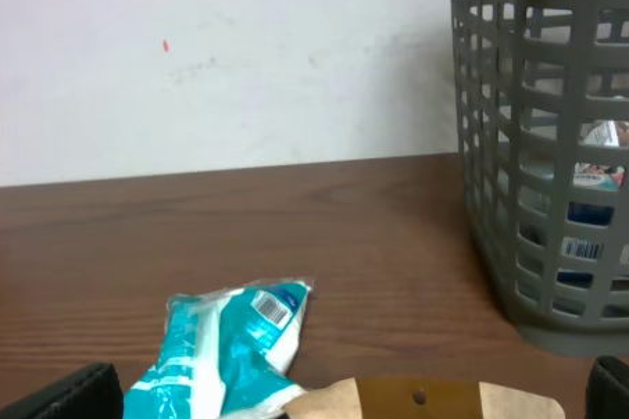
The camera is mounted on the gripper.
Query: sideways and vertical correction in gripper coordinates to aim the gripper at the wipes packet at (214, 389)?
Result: Left: 2.7 inches, then down: 4.9 inches.
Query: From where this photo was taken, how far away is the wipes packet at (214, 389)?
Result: 10.2 inches.
